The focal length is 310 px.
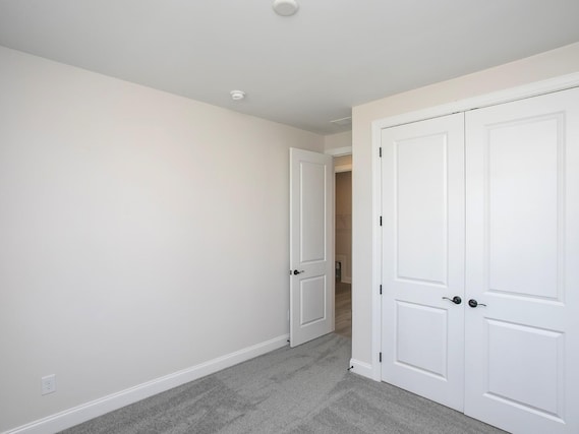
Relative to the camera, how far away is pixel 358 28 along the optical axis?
5.92ft

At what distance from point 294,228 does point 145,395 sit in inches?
83.5

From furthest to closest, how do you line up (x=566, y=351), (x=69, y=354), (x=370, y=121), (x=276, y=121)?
(x=276, y=121)
(x=370, y=121)
(x=69, y=354)
(x=566, y=351)

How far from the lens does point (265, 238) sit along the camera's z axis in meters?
3.58

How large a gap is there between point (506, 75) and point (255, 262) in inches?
110

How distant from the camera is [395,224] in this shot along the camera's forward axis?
276cm

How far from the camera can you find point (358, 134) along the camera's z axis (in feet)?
10.0

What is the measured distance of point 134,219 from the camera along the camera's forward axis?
8.62 feet

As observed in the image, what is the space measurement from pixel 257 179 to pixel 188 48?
5.35 feet

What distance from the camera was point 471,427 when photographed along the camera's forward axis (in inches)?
86.1

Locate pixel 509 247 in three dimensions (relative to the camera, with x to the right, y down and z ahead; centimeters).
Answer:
(156, 22, 215)

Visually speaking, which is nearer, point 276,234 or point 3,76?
point 3,76

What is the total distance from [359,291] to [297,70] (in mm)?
2060

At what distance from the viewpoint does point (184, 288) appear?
2924 mm

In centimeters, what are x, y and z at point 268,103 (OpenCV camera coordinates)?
(-20, -111, 303)

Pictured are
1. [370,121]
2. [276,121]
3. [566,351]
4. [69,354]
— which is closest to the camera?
[566,351]

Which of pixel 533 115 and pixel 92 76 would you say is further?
pixel 92 76

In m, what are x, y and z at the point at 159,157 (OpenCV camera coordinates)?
(-1.13, -0.52, 2.76)

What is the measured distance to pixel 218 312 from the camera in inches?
125

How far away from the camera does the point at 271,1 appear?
5.23 ft

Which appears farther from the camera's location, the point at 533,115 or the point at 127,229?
the point at 127,229

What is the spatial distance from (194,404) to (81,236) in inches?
62.4

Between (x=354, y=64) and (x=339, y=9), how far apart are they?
24.8 inches
